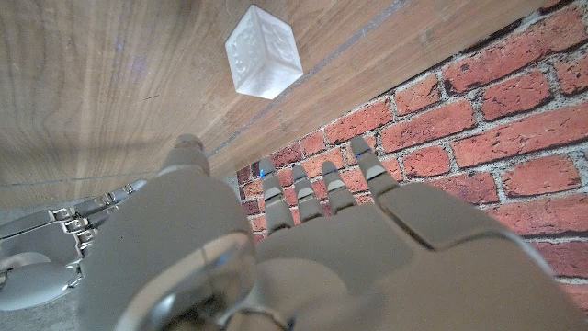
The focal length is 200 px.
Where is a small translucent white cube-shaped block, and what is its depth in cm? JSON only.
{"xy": [262, 51], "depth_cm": 18.5}
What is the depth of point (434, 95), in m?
0.438
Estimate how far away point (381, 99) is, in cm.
50.9
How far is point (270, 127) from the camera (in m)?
0.508
